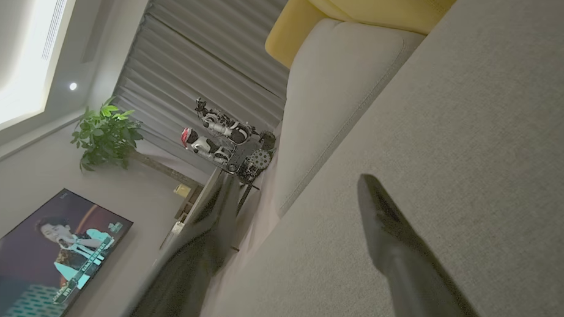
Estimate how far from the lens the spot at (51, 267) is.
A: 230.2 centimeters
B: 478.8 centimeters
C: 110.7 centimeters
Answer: A
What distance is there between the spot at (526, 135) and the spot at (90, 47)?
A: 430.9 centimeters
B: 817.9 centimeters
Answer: A
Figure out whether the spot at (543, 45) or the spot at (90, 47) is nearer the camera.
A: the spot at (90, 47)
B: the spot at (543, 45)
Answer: B
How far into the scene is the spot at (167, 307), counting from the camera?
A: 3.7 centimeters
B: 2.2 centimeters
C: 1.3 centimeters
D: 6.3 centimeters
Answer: D
